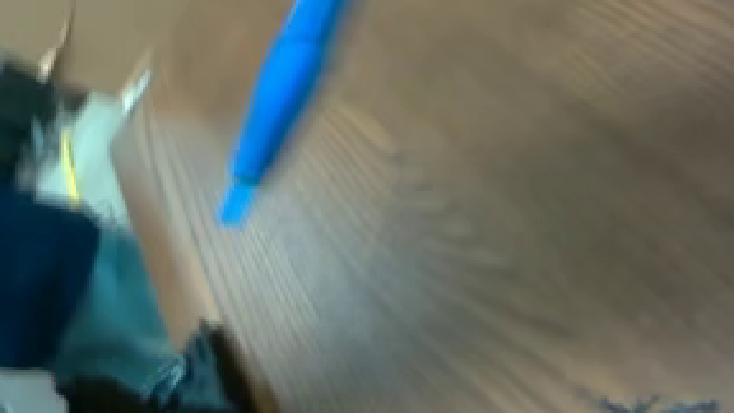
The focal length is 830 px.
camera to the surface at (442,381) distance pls ~46.7 cm
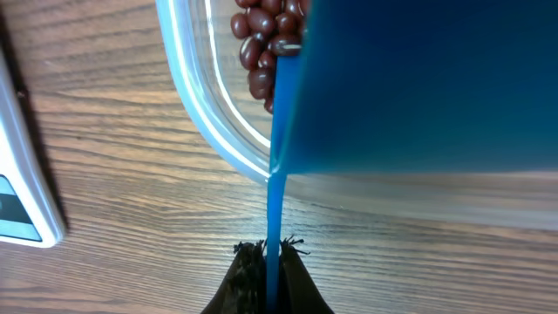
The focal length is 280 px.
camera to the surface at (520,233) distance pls ~13.6 cm
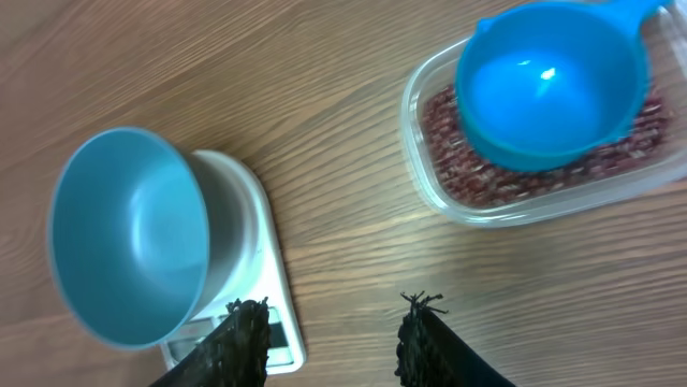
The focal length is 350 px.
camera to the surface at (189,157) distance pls ~25.4 cm
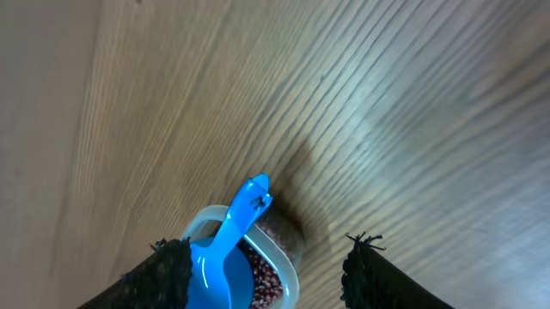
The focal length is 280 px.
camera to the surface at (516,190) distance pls ~19.6 cm
